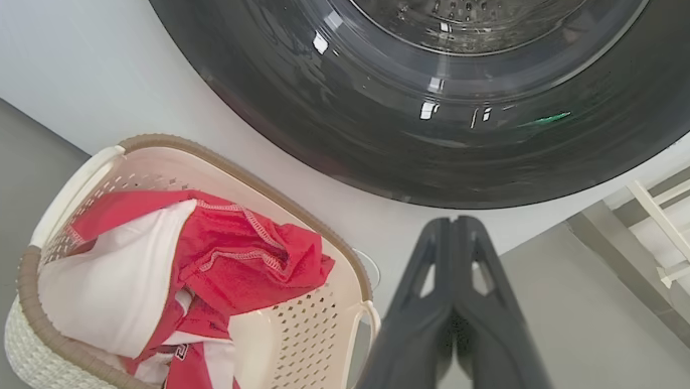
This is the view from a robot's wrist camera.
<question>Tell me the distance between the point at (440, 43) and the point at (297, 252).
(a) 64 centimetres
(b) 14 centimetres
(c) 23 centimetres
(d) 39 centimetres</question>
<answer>(c) 23 centimetres</answer>
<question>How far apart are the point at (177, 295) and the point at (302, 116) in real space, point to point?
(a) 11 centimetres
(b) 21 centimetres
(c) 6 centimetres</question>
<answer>(b) 21 centimetres</answer>
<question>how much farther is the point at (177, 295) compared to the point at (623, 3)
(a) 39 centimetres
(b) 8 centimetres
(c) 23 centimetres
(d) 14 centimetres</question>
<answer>(d) 14 centimetres</answer>
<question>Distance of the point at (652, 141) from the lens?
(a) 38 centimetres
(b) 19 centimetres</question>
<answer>(a) 38 centimetres</answer>
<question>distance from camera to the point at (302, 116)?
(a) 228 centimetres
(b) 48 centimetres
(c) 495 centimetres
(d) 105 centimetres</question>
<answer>(b) 48 centimetres</answer>
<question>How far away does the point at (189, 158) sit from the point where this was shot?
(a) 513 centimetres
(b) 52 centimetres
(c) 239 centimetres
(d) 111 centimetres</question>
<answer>(b) 52 centimetres</answer>
